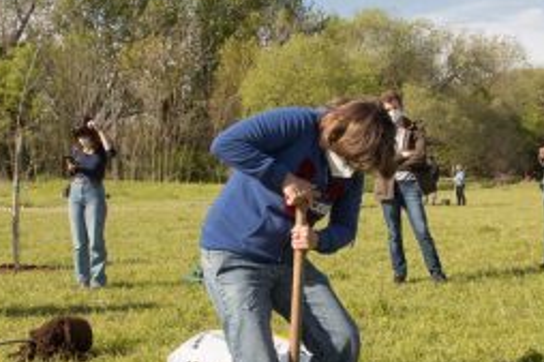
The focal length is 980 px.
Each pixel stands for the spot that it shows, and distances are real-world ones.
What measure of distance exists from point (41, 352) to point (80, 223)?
14.0 feet

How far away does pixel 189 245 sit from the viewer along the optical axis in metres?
16.9

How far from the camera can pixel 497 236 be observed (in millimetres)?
17098

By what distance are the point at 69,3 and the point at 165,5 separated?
6.04 meters

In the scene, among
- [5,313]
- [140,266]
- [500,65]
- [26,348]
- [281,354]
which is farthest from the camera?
[500,65]

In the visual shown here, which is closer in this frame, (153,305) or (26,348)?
(26,348)

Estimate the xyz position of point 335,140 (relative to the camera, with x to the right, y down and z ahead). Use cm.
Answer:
(28, -18, 437)

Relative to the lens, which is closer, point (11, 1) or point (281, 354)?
point (281, 354)

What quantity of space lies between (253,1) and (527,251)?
49.4m

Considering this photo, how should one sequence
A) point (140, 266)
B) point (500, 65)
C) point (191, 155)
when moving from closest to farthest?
point (140, 266)
point (191, 155)
point (500, 65)

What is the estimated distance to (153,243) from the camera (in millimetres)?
17424

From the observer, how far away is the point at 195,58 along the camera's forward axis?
2310 inches

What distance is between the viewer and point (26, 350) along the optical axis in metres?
7.15

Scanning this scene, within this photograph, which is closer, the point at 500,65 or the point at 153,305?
the point at 153,305

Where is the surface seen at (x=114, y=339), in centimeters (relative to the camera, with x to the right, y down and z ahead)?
(-126, 127, 787)

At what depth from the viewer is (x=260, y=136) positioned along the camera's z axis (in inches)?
172

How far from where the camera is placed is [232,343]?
4424mm

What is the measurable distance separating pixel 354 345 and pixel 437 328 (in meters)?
3.41

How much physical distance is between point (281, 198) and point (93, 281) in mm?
7170

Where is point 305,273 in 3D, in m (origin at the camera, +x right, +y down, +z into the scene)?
(0.17, 0.47, 4.95)

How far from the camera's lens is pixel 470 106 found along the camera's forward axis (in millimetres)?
63206

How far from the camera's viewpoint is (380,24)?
62.8 meters

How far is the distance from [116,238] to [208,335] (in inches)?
481
